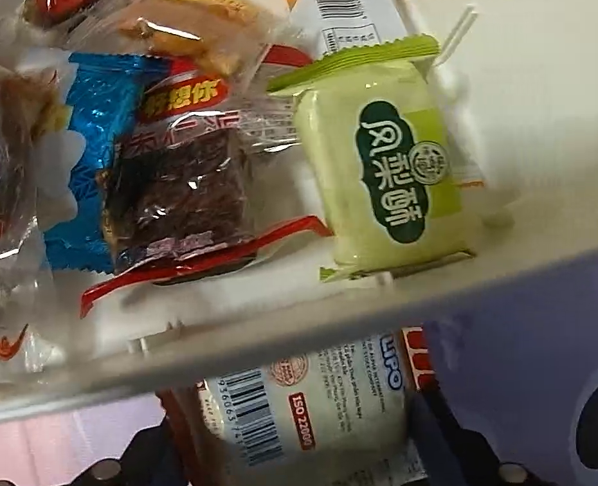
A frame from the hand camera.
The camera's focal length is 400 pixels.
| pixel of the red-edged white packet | (308, 437) |
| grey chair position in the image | Not in view. |
